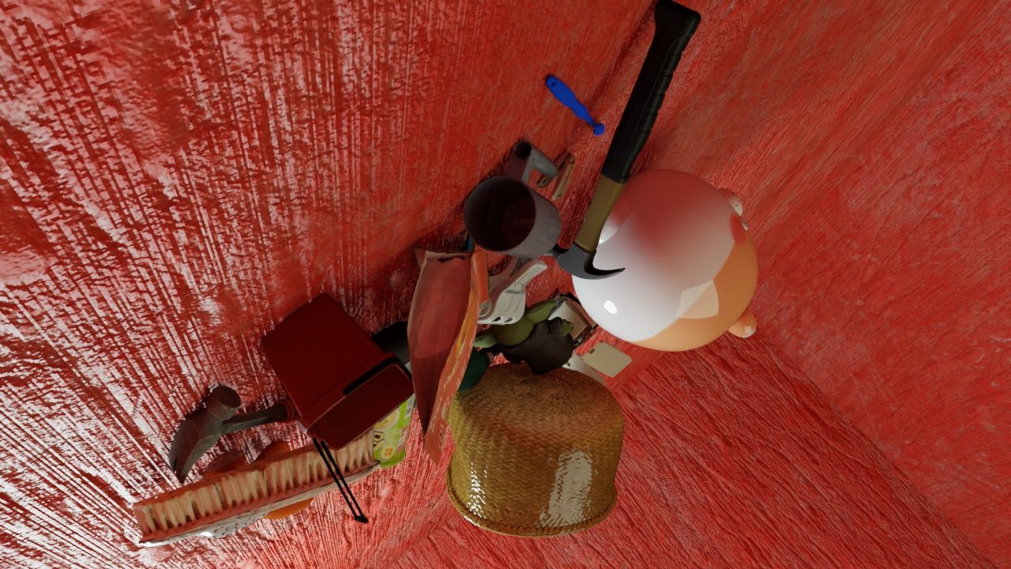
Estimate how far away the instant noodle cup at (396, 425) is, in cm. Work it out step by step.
Edges: (412, 392), (399, 462)
Real size ≈ 9.2 cm
Apparent size = sqrt((412 - 399)^2 + (462 - 392)^2) = 71 px
Focal length ≈ 720 px
Depth = focal length * real size / apparent size = 720 * 9.2 / 71 = 93.3 cm
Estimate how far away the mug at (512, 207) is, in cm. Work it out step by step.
Edges: (520, 140), (519, 258)
Real size ≈ 13.3 cm
Apparent size = sqrt((520 - 519)^2 + (258 - 140)^2) = 118 px
Depth = focal length * real size / apparent size = 720 * 13.3 / 118 = 81.2 cm
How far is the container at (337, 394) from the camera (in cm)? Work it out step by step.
Edges: (262, 339), (366, 522)
Real size ≈ 22.0 cm
Apparent size = sqrt((366 - 262)^2 + (522 - 339)^2) = 210 px
Depth = focal length * real size / apparent size = 720 * 22.0 / 210 = 75.4 cm
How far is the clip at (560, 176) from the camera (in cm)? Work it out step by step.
Edges: (571, 153), (538, 188)
Real size ≈ 5.8 cm
Apparent size = sqrt((571 - 538)^2 + (188 - 153)^2) = 48 px
Depth = focal length * real size / apparent size = 720 * 5.8 / 48 = 87.0 cm
